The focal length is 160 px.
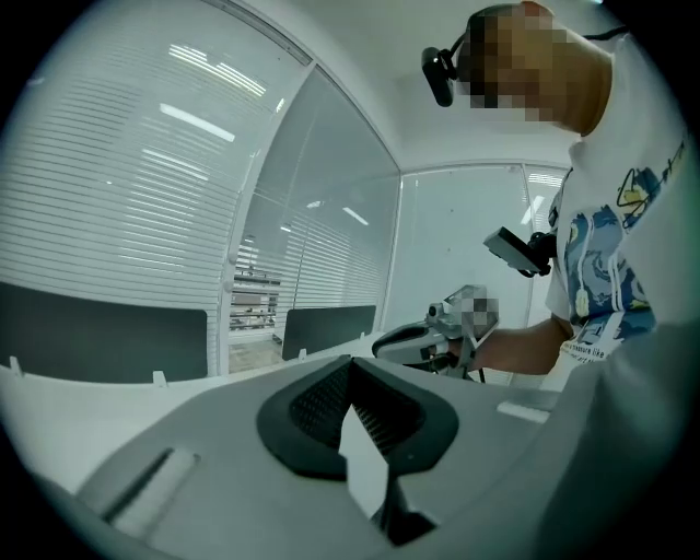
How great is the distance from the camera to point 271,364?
48.4cm

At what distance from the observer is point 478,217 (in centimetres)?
91.5

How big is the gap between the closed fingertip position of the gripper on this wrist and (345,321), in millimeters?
638

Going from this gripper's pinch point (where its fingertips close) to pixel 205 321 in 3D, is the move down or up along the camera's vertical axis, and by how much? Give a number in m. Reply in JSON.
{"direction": "down", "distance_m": 0.061}

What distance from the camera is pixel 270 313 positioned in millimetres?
490

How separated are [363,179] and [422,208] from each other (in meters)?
0.539

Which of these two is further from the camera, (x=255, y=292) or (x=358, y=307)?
(x=358, y=307)

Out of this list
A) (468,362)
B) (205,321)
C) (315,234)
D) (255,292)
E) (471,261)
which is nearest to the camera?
(468,362)

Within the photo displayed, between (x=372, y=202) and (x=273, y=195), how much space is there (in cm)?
60.0

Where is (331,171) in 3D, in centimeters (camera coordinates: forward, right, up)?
(65.8, -8.0, 47.0)

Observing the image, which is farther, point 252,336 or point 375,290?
point 375,290

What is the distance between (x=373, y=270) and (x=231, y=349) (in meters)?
0.776

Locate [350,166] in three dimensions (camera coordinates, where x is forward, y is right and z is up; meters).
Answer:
(0.746, 0.003, 0.559)

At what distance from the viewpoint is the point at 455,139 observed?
0.968 m

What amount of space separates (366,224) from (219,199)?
0.695 m

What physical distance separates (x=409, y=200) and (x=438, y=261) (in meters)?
0.522

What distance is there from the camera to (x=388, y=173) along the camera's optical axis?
3.456ft

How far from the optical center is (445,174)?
1.035 m

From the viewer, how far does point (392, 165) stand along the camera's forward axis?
109.7 centimetres

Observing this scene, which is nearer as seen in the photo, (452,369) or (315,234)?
(452,369)

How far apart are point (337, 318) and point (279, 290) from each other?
283mm

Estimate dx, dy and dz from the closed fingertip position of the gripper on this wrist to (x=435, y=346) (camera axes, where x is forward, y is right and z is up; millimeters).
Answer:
(69, 96, -31)

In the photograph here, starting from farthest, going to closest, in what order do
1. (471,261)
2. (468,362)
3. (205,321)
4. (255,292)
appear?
(471,261), (255,292), (205,321), (468,362)

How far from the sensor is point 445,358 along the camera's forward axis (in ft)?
0.612

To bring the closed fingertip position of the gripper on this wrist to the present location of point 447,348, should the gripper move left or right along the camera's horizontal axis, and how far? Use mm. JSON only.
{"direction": "right", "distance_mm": 115}

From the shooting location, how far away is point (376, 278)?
3.238 ft

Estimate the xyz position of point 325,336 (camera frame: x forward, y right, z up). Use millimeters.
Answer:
(636, -99, -238)
